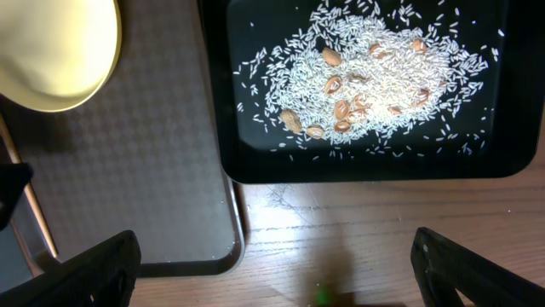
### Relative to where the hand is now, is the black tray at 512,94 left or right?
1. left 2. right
2

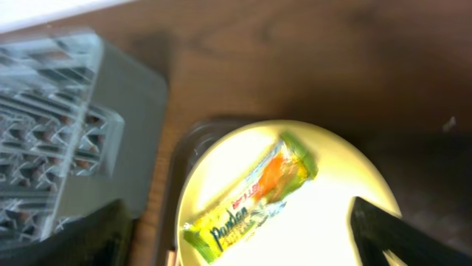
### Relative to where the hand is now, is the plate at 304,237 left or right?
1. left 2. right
2

